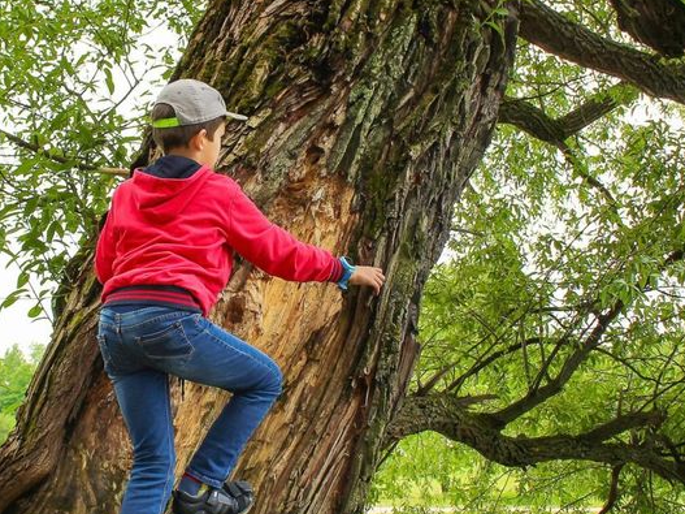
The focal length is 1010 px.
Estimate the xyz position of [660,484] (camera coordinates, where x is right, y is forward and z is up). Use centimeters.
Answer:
(235, 776, -169)

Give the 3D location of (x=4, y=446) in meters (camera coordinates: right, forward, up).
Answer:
(-0.84, 2.45, -0.47)

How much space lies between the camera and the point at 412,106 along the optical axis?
2848 millimetres

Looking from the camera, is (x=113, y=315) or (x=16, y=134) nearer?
(x=113, y=315)

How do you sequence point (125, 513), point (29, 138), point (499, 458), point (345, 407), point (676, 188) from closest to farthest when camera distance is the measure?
point (125, 513) < point (345, 407) < point (29, 138) < point (676, 188) < point (499, 458)

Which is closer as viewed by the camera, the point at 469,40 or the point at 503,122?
the point at 469,40

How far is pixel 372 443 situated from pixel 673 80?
12.9ft

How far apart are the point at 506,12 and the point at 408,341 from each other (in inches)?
39.0

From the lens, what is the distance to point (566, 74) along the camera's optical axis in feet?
26.3

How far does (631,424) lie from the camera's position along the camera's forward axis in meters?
6.68

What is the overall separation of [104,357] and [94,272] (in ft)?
1.48

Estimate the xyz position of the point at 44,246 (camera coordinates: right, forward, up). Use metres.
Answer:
(-0.94, 3.13, 0.03)

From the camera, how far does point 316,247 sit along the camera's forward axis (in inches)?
92.6

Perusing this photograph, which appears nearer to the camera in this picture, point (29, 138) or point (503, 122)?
point (29, 138)

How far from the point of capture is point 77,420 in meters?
2.44

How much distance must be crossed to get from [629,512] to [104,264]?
5.92 meters

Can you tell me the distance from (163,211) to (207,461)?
1.96ft

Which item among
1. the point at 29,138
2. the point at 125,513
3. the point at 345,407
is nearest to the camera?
the point at 125,513

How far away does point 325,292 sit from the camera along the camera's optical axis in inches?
104

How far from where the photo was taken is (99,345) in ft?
7.81

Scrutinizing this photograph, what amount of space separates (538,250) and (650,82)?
46.8 inches

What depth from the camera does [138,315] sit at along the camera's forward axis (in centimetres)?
222

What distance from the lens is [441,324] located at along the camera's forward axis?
6.73 metres
